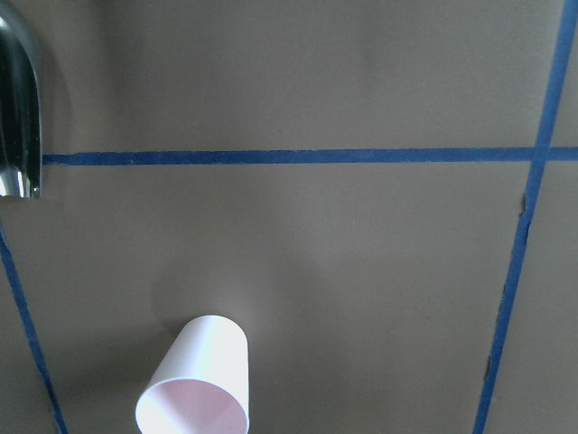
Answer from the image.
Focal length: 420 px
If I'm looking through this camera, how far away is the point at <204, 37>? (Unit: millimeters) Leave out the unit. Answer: 266
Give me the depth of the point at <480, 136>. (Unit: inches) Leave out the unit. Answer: 11.3
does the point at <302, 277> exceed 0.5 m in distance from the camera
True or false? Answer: False
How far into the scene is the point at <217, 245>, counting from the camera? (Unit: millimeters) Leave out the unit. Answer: 325
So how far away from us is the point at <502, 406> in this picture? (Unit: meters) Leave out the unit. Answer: 0.384
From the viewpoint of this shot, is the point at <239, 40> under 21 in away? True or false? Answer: True
